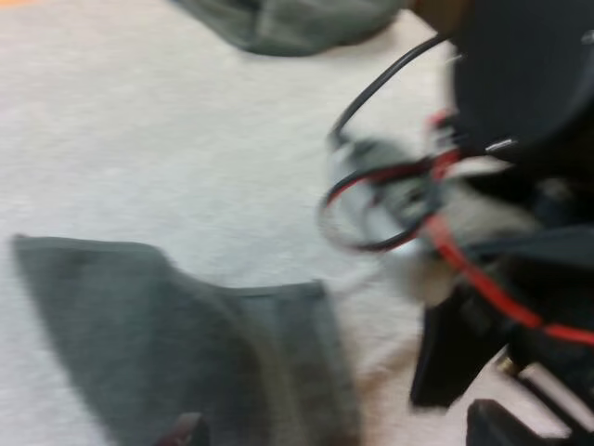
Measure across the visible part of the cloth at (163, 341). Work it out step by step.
True size ≈ 18.7 cm
Endpoints: (53, 341), (339, 341)
Size in pixels = 339 - 53 = 286 px
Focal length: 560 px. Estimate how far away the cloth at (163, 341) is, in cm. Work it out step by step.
Distance from the camera = focal length * true size / size in pixels = 560 * 18.7 / 286 = 36.6 cm
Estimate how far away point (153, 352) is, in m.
0.358
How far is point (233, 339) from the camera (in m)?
0.383
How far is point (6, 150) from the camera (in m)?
0.454
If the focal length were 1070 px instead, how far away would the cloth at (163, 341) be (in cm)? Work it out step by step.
Distance from the camera = focal length * true size / size in pixels = 1070 * 18.7 / 286 = 70.0 cm
